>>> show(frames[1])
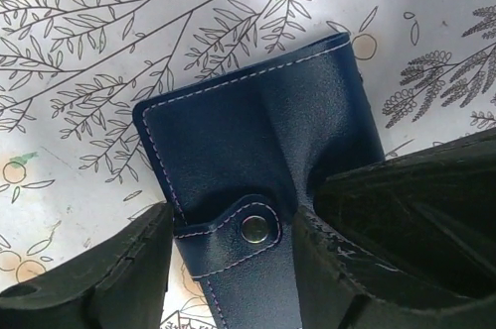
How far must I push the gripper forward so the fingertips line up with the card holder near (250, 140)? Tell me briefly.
The card holder near (250, 140): 0.6 inches.
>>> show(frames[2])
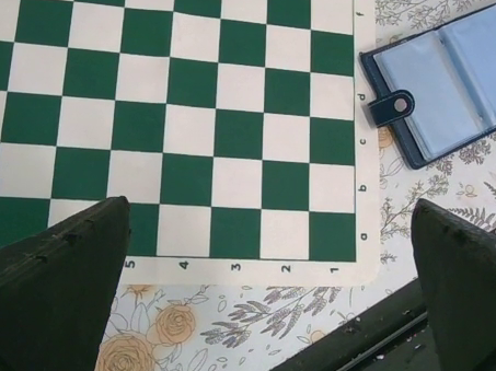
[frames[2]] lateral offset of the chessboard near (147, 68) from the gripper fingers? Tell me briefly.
It comes to 3.6 inches to the left.
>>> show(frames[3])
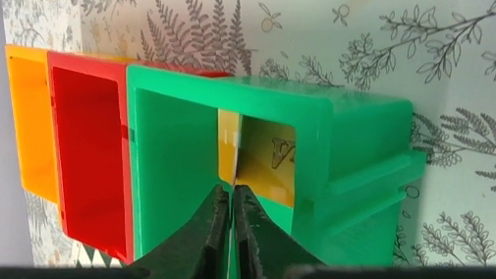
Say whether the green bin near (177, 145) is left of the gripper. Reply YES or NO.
YES
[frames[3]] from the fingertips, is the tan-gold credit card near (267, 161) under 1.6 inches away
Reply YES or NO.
NO
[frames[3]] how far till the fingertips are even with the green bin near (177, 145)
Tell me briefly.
About 2.4 inches, forward only.
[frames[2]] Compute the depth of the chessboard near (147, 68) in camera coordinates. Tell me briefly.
About 13.9 inches.
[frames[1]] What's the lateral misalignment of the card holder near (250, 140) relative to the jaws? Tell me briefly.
My estimate is 0.3 inches to the right.
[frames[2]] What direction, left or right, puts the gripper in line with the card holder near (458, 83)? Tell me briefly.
That's right.
